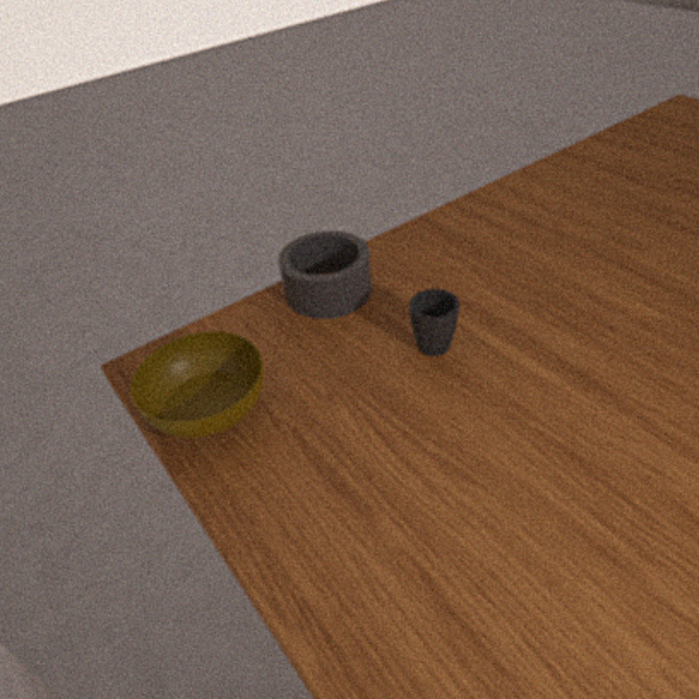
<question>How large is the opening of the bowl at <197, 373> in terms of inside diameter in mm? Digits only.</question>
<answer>112</answer>
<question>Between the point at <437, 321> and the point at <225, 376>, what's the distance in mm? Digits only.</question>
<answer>205</answer>
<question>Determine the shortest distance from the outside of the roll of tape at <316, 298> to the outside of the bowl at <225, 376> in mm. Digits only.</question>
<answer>93</answer>
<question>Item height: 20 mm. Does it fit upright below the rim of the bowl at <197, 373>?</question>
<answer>yes</answer>
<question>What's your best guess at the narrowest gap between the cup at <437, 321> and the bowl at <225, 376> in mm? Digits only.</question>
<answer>141</answer>
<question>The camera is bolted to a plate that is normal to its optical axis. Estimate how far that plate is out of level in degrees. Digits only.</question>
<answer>49</answer>
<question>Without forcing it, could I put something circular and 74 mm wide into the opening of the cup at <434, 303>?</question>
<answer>no</answer>
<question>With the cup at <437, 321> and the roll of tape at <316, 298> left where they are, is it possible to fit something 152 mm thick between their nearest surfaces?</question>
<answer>no</answer>
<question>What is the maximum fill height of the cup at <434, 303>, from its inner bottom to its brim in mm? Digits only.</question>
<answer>46</answer>
